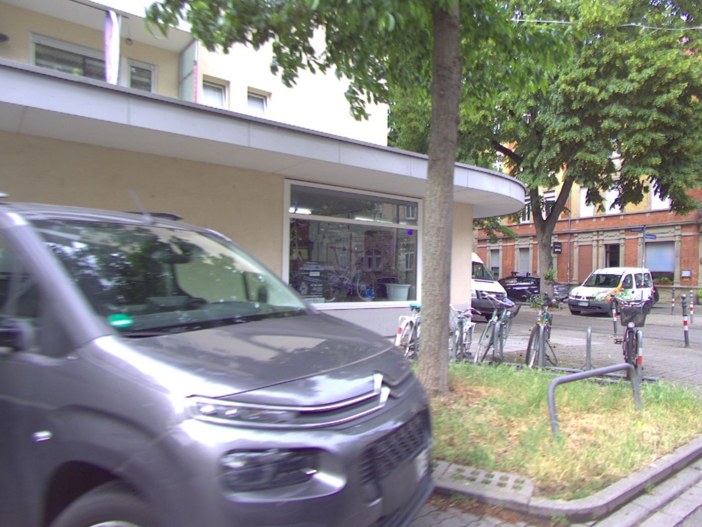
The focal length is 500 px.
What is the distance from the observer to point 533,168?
17.7m

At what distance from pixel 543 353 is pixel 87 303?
7205mm

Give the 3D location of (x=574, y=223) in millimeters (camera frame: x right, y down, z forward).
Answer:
(14919, -2586, 32717)

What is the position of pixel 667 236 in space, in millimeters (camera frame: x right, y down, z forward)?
(17704, -1423, 27171)

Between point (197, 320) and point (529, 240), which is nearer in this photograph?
point (197, 320)

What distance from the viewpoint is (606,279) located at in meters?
19.2

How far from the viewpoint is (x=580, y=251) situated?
1270 inches

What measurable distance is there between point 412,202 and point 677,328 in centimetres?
837

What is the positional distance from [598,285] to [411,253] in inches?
411

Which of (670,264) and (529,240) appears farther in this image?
(529,240)

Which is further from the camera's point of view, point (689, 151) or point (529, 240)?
point (529, 240)

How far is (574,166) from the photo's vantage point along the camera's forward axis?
1654cm

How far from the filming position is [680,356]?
8548mm

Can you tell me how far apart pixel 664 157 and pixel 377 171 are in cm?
1265

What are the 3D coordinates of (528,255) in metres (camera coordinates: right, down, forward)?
(13.17, -0.60, 36.33)

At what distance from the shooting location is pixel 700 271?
84.4 feet

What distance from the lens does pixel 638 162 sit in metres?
17.7

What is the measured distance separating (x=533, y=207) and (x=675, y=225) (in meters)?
12.2

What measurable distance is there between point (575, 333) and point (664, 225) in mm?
19492

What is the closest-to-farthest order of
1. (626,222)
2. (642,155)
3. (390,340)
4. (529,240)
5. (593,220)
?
(390,340)
(642,155)
(626,222)
(593,220)
(529,240)

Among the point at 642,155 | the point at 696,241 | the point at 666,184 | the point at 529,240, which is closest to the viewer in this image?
the point at 642,155

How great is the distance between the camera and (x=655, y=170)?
602 inches

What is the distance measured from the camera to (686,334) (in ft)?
40.2
